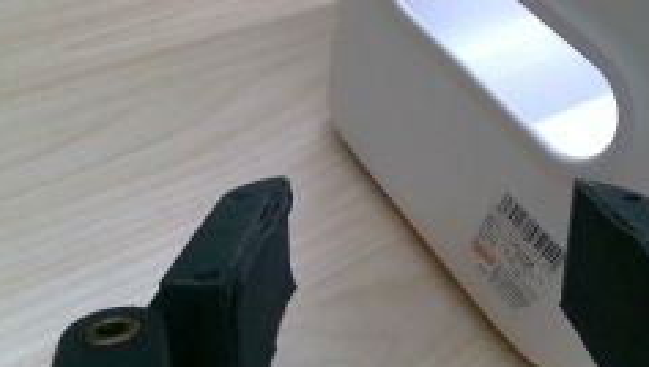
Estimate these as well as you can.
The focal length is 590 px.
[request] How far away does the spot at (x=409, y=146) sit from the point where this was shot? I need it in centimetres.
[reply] 19.6
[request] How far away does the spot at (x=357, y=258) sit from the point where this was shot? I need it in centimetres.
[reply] 21.8
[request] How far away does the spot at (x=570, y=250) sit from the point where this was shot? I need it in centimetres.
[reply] 10.0
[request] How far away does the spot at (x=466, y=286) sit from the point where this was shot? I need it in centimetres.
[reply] 19.9
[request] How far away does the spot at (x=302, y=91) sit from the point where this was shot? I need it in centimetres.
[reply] 27.3
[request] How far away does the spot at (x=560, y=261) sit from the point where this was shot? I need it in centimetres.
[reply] 15.3
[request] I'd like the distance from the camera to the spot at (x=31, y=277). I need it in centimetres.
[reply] 20.0
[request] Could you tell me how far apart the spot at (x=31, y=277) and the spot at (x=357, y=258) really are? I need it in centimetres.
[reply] 10.8
